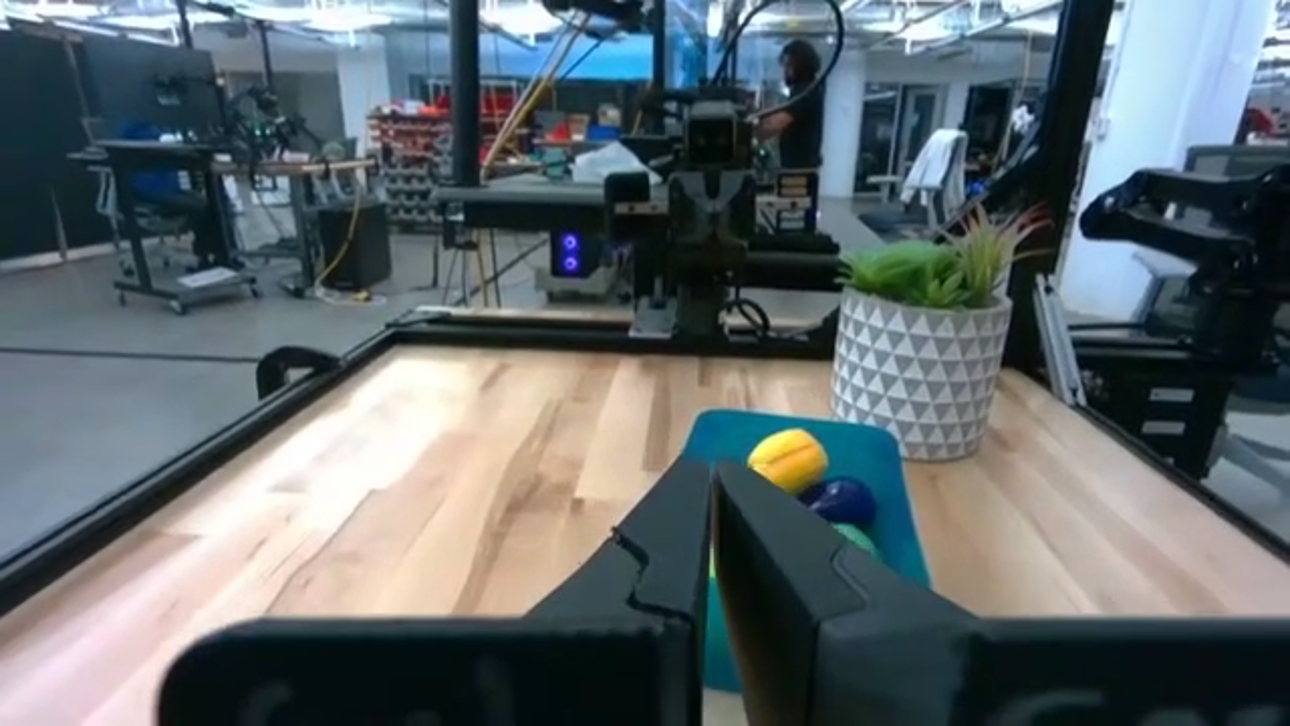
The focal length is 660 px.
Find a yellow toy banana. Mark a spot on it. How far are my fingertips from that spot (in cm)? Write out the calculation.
Where the fingertips would meet: pixel (711, 483), depth: about 11.0 cm
Yellow toy banana: pixel (791, 460), depth: about 38.9 cm
Forward = object depth - fingertip depth = 38.9 - 11.0 = 27.9 cm
Right of the fingertips: about 7.3 cm
Down from the fingertips: about 3.5 cm
Total distance = sqrt(forward^2 + right^2 + down^2) = sqrt(27.9^2 + 7.3^2 + 3.5^2) = 29.1 cm
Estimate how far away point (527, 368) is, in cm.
67.8
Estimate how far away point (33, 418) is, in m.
2.28
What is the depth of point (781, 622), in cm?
6.8
